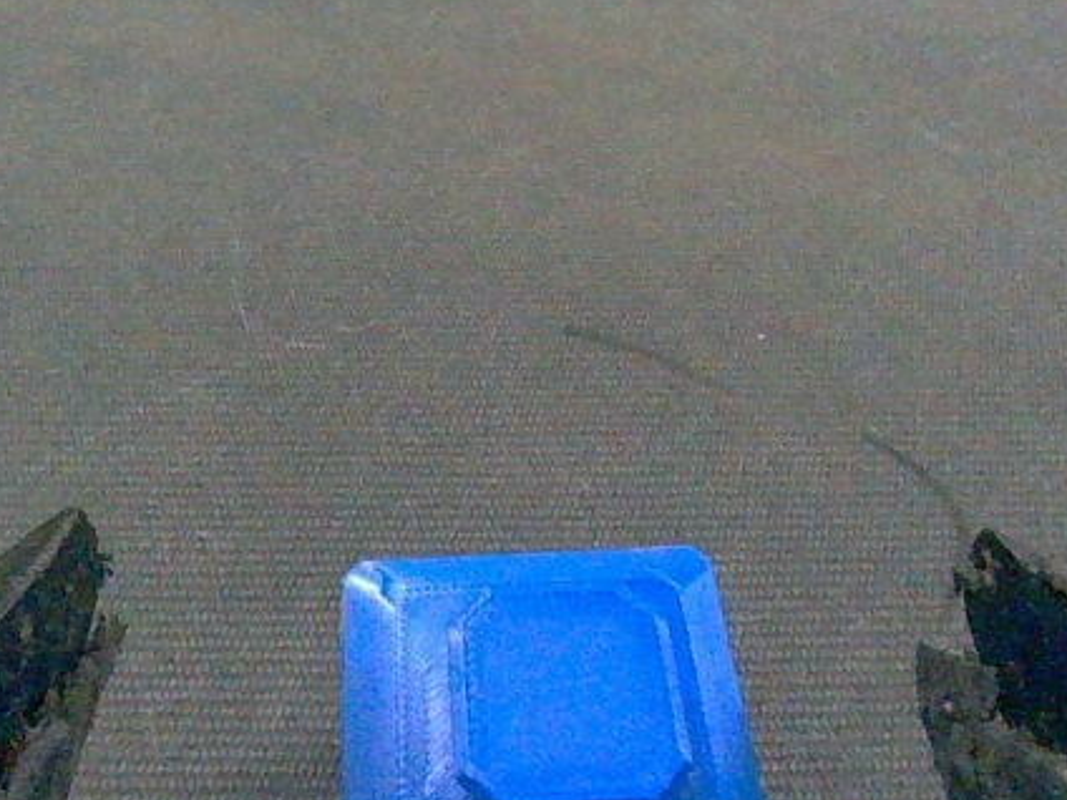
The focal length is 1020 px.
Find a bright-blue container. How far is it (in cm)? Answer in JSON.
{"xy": [549, 755], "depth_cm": 9.6}
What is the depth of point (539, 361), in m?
0.240
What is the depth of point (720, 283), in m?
0.257
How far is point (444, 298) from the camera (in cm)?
25.1
